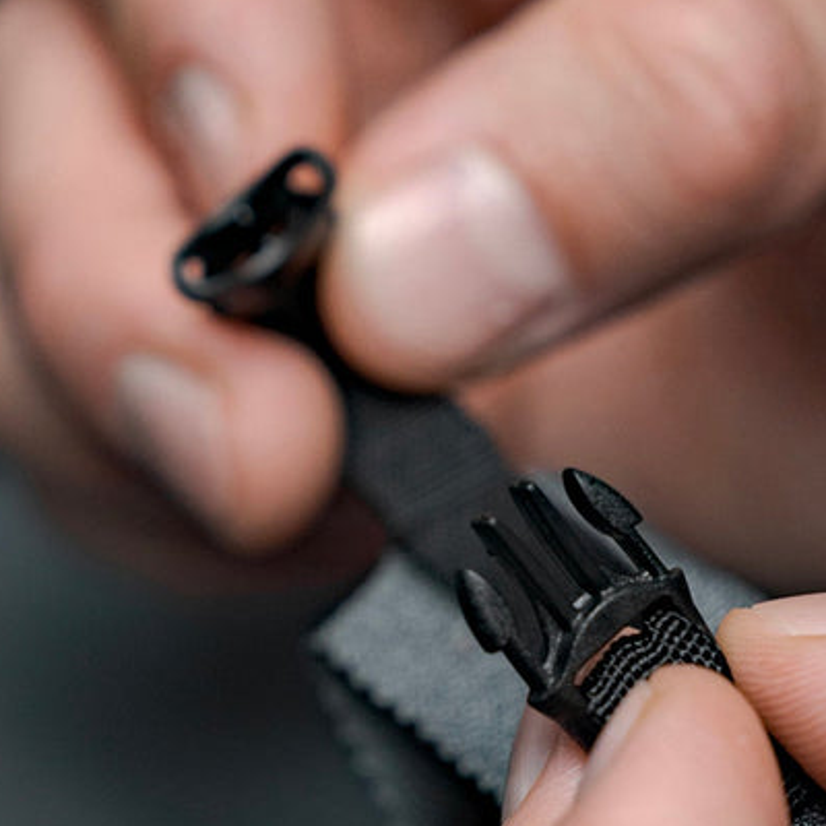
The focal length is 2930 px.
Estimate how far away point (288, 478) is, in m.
0.315
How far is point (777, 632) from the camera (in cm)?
21.8
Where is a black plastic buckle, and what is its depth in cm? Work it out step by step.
Location: (581, 604)
Opposite edges: (509, 490), (643, 678)
Size in the image = sqrt((643 - 509)^2 + (678 - 490)^2) = 231 px
Physical size: about 1.7 cm
Depth = focal length * physical size / size in the image = 2930 * 1.7 / 231 = 21.6 cm
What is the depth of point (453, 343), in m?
0.302
